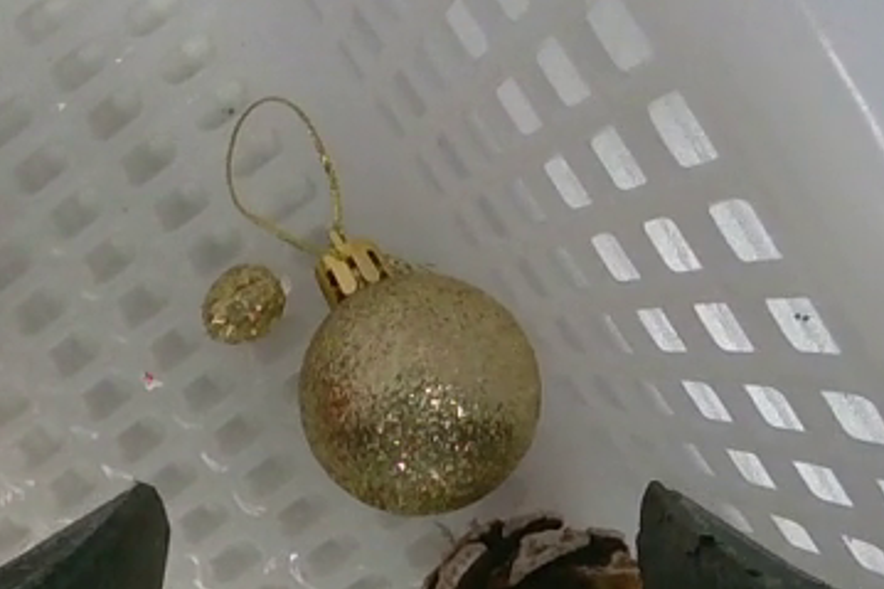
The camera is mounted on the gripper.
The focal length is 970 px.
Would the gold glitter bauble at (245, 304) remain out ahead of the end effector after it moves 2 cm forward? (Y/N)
Y
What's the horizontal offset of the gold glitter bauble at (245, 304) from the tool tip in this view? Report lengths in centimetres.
2.8 cm to the left
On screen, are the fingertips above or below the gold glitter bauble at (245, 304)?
below
